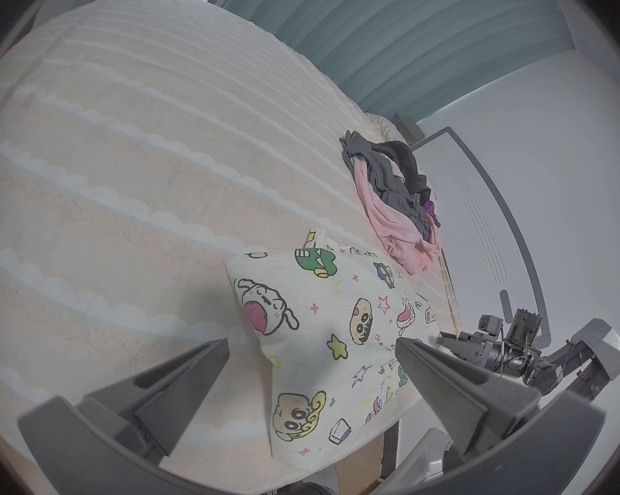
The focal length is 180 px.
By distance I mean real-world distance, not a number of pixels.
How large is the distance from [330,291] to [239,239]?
9.5cm

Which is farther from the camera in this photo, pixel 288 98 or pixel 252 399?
pixel 288 98

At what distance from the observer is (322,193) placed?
28.4cm

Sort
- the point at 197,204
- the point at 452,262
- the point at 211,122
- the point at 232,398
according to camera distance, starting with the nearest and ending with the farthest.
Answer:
the point at 232,398, the point at 197,204, the point at 211,122, the point at 452,262

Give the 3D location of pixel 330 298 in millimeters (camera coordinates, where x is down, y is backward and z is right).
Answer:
(44, -155, 17)

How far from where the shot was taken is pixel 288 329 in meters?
0.121

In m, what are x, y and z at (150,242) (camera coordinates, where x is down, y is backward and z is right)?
(-0.004, -0.106, -0.115)

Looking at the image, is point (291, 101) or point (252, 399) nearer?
point (252, 399)

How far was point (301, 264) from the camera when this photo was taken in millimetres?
161

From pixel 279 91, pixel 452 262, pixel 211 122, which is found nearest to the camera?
pixel 211 122

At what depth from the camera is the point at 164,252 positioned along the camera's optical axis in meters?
0.112

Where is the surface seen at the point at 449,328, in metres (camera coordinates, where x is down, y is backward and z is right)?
(0.338, -0.612, 0.587)

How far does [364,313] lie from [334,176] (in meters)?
0.256

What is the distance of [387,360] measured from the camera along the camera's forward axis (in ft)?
0.565

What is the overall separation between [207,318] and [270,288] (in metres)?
0.051

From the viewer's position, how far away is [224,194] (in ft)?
0.544

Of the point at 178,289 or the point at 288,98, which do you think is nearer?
the point at 178,289

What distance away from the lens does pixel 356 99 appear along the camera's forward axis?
1.185 metres

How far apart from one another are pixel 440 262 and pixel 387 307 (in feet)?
2.877

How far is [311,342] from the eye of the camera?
0.124 m

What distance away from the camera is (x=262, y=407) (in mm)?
108

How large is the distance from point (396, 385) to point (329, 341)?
0.559 feet

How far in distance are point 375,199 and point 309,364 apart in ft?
1.140
